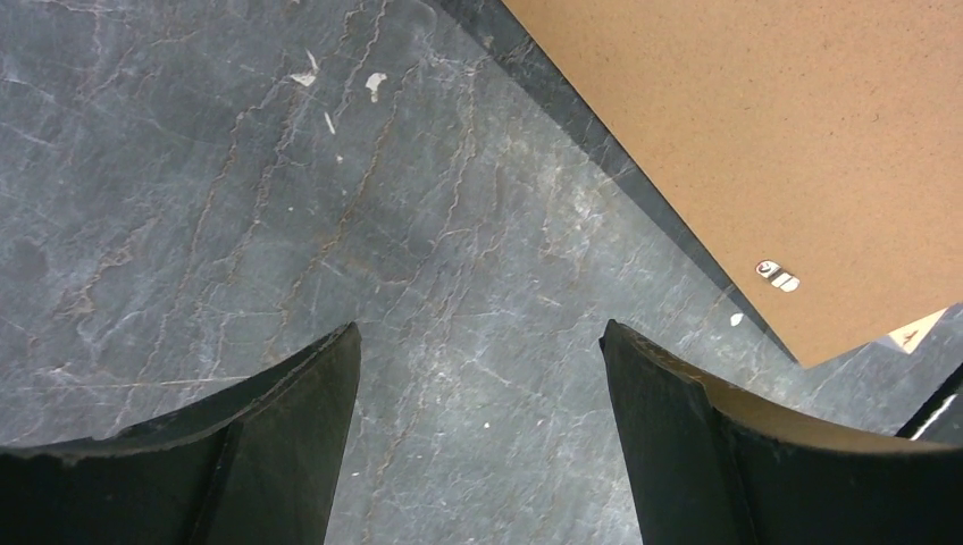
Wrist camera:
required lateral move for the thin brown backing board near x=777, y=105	right
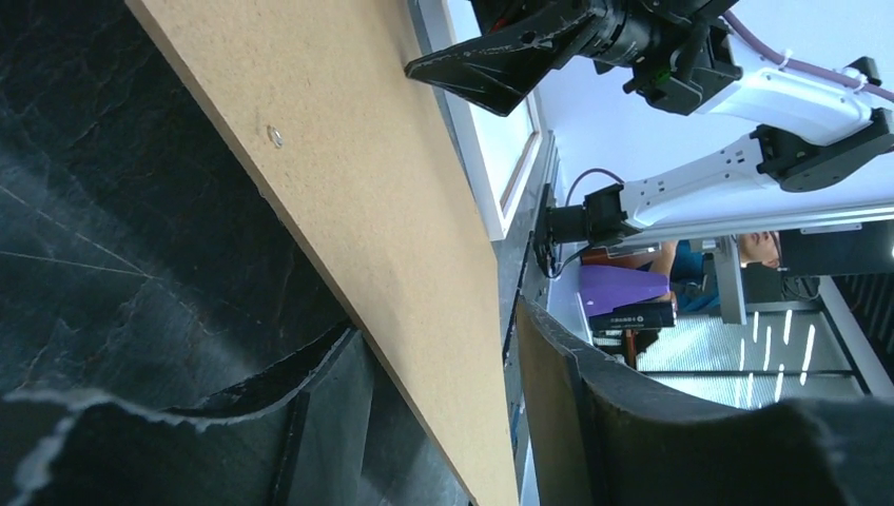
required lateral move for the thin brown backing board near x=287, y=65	left
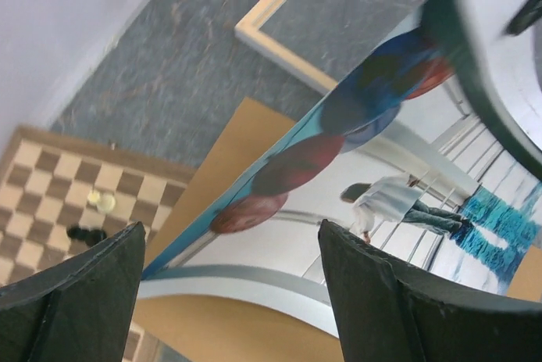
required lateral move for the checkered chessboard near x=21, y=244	left
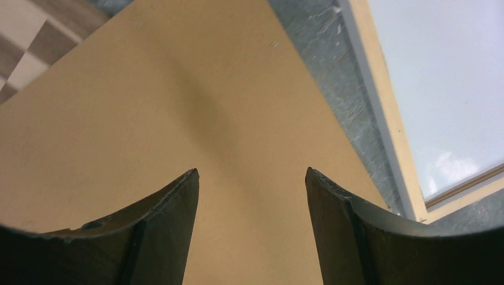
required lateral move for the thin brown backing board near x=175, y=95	left
